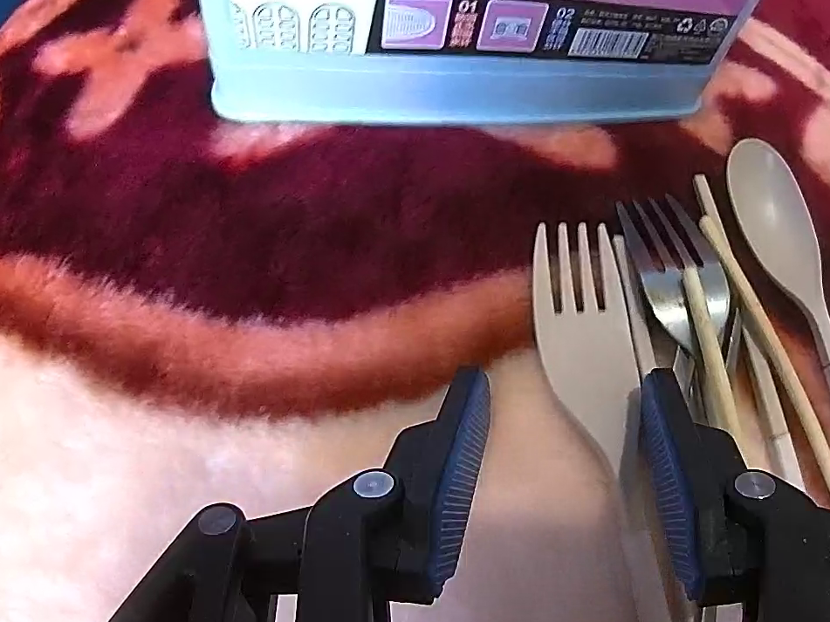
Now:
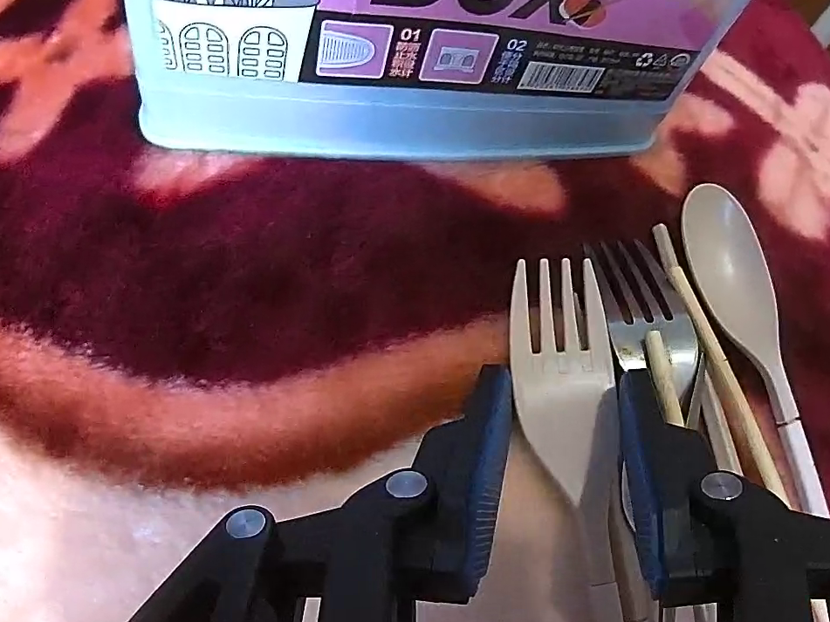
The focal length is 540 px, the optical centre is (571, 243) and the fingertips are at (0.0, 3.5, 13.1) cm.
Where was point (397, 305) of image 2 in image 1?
[462, 250]
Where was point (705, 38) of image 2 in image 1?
[740, 4]
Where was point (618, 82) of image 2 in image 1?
[661, 47]
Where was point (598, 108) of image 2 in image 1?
[644, 72]
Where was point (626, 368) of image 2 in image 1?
[662, 321]
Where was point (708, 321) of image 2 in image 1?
[744, 272]
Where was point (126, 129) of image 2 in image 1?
[200, 106]
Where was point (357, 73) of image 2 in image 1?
[419, 44]
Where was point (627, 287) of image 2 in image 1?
[659, 240]
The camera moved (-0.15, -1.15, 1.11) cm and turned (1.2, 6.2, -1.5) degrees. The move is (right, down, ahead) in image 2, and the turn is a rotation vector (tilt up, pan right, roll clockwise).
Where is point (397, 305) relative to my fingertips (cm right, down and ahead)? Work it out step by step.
In image 1: (462, 250)
Lens distortion: small
With the camera's turn undone = (462, 250) rotated by (-1.2, -6.2, 1.5) degrees = (399, 258)
Shift in y = 258 - 305 = -47 px
Pixels from centre = 258 - 243 = 15 px
Depth = (focal length · move down - pixels from centre · move ahead) / shift = (540 · (-1.15) - 15 · 1.11) / (-47) = (-621 - 16.65) / (-47) = -637.65 / (-47) = 13.6 cm
Right of the camera ≈ -4.6 cm
Down from the camera ≈ 1.6 cm
From the fingertips = (right, down, depth) - fingertips = (-4.6, 1.6, 13.6) - (0.0, 3.5, 13.1) = (-4.6, -1.9, 0.5) cm
Would the fingertips close on that exact spot? maybe
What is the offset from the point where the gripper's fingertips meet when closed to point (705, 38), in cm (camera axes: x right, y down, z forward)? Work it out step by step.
In image 1: (740, 4)
Lens distortion: too large to triangulate
Estimated depth ≈ 16.5 cm
Right of the camera ≈ 4.4 cm
Down from the camera ≈ -6.7 cm
From the fingertips = (right, down, depth) - fingertips = (4.4, -6.7, 16.5) - (0.0, 3.5, 13.1) = (4.4, -10.2, 3.4) cm
Would the fingertips close on that exact spot? no
